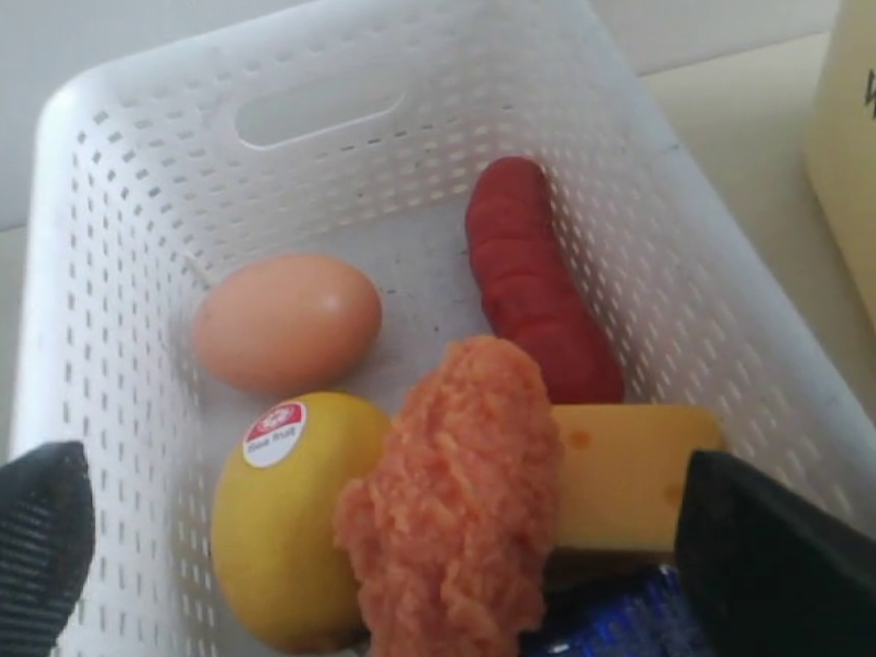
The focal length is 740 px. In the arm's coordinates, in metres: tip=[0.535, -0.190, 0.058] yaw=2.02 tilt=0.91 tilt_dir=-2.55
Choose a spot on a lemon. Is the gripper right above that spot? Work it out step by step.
Lemon: pixel (288, 532)
Where the gripper would land: (415, 526)
Offset right in the picture: about -0.031 m
Offset up in the picture: about 0.005 m
Picture right, in the arm's axes = (cos(yaw), sin(yaw)) = (cos(2.02), sin(2.02)) = (-0.434, 0.901)
Picture up, in the arm's axes = (-sin(yaw), cos(yaw)) = (-0.901, -0.434)
Move = offset right * picture right + offset up * picture up = -0.031 * (-0.434, 0.901) + 0.005 * (-0.901, -0.434) = (0.009, -0.030) m
Target = tip + move = (0.535, -0.190) + (0.009, -0.030) = (0.544, -0.220) m
Length of the move = sqrt(0.009^2 + (-0.030)^2) = 0.031 m
Lined up (within 0.02 m)? 0.031 >= 0.02, so no
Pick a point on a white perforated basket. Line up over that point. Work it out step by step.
White perforated basket: pixel (120, 276)
Where the gripper would land: (415, 526)
Offset right in the picture: about -0.086 m
Offset up in the picture: about 0.079 m
Picture right, in the arm's axes = (cos(yaw), sin(yaw)) = (cos(2.02), sin(2.02)) = (-0.434, 0.901)
Picture up, in the arm's axes = (-sin(yaw), cos(yaw)) = (-0.901, -0.434)
Move = offset right * picture right + offset up * picture up = -0.086 * (-0.434, 0.901) + 0.079 * (-0.901, -0.434) = (-0.034, -0.112) m
Target = tip + move = (0.535, -0.190) + (-0.034, -0.112) = (0.501, -0.302) m
Length of the move = sqrt((-0.034)^2 + (-0.112)^2) = 0.117 m
Lined up to begin with (within 0.02 m)? 0.117 >= 0.02, so no
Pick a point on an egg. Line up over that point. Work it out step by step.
Egg: pixel (288, 320)
Where the gripper would land: (415, 526)
Offset right in the picture: about -0.043 m
Offset up in the picture: about 0.072 m
Picture right, in the arm's axes = (cos(yaw), sin(yaw)) = (cos(2.02), sin(2.02)) = (-0.434, 0.901)
Picture up, in the arm's axes = (-sin(yaw), cos(yaw)) = (-0.901, -0.434)
Move = offset right * picture right + offset up * picture up = -0.043 * (-0.434, 0.901) + 0.072 * (-0.901, -0.434) = (-0.046, -0.070) m
Target = tip + move = (0.535, -0.190) + (-0.046, -0.070) = (0.489, -0.260) m
Length of the move = sqrt((-0.046)^2 + (-0.070)^2) = 0.084 m
Lined up to begin with (within 0.02 m)? 0.084 >= 0.02, so no
